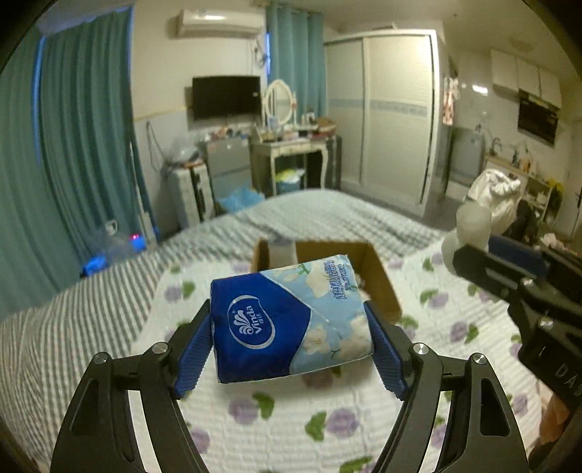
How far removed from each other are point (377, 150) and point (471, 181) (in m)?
1.532

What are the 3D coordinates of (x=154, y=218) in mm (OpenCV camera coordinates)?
(-1230, -238, 1792)

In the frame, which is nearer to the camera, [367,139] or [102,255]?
[102,255]

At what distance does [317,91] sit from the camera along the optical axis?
2287mm

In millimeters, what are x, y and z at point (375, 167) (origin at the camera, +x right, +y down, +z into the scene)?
(1002, -881, 2336)

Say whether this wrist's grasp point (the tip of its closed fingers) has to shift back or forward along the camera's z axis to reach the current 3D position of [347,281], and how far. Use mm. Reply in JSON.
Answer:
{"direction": "back", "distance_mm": 31}

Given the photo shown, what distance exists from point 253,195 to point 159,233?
1.006 meters

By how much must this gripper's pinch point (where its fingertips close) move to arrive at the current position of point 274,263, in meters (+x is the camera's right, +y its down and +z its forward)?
(-0.024, -0.003, 0.240)

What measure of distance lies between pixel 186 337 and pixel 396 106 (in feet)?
8.281

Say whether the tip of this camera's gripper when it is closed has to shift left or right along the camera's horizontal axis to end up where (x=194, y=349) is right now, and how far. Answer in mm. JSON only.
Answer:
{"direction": "left", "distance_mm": 35}

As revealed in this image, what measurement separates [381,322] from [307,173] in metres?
2.679

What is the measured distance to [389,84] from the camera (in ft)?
5.601

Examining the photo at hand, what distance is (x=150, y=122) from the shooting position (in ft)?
4.737

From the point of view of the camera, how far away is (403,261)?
1.632ft

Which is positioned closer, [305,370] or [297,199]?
[305,370]

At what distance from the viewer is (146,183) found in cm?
165.9

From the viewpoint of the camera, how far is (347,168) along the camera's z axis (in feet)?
8.665

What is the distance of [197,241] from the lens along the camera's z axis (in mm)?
532

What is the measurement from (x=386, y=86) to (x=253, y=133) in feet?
4.940

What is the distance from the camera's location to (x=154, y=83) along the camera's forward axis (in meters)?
1.295

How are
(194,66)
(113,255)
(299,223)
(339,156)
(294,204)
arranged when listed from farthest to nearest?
(339,156)
(194,66)
(113,255)
(294,204)
(299,223)

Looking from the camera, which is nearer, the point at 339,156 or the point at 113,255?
the point at 113,255

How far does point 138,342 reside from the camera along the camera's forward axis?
30.4 cm

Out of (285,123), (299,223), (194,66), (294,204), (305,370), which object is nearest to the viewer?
(305,370)

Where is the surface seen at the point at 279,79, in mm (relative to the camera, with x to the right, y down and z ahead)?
(-97, -1788, 1947)

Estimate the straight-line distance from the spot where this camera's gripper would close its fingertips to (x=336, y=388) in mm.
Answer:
236

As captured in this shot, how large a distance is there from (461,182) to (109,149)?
161.07 inches
